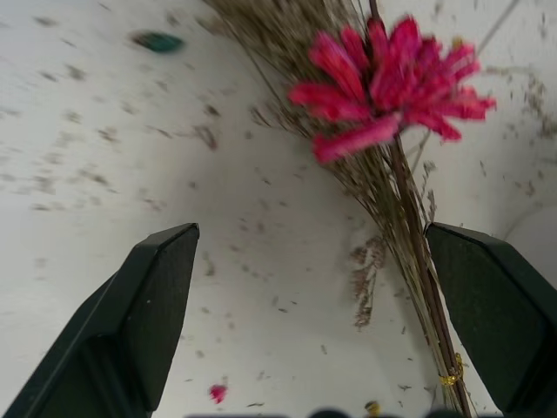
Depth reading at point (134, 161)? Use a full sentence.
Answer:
In camera coordinates, point (134, 161) has a depth of 14.0 centimetres.
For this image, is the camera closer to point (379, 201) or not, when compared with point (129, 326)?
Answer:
No.
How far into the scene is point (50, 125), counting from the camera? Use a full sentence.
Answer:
From the viewpoint of this photo, point (50, 125) is 13.6 centimetres away.
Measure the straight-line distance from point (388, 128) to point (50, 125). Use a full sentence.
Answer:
Point (50, 125) lies at a distance from point (388, 128) of about 12.9 centimetres.
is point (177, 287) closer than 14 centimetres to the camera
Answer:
Yes.
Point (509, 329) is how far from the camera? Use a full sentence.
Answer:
Point (509, 329) appears at a camera distance of 6.8 centimetres.
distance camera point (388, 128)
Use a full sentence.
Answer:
Along the camera's viewing axis, point (388, 128) is 10.0 centimetres out.
